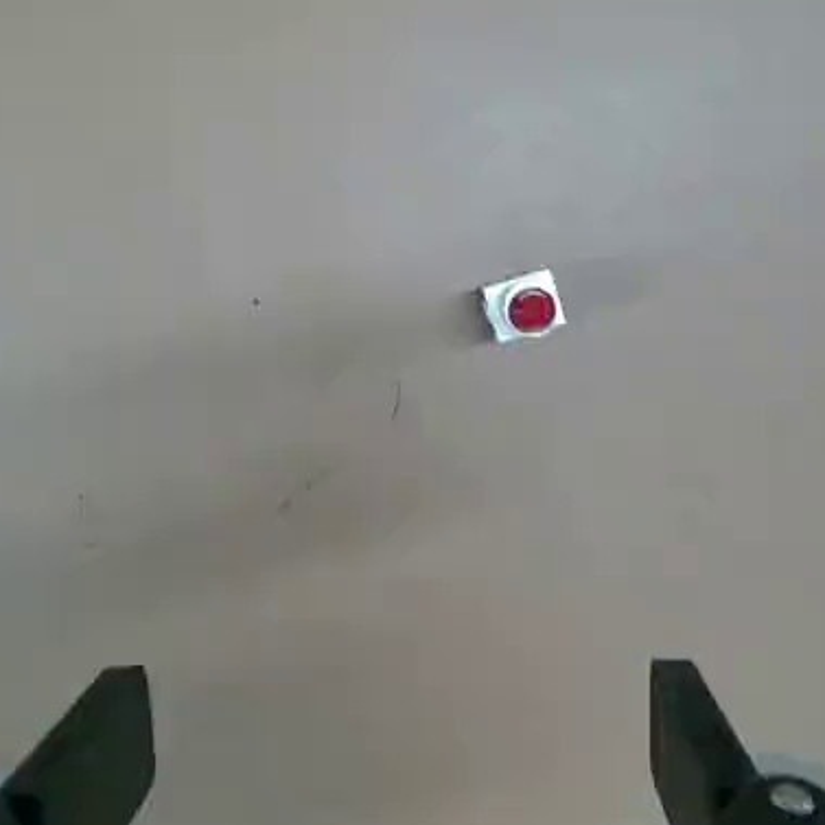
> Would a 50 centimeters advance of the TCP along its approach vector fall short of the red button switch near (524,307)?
no
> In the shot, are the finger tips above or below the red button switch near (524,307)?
below
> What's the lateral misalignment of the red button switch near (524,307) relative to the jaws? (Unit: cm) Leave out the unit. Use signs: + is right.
4.3
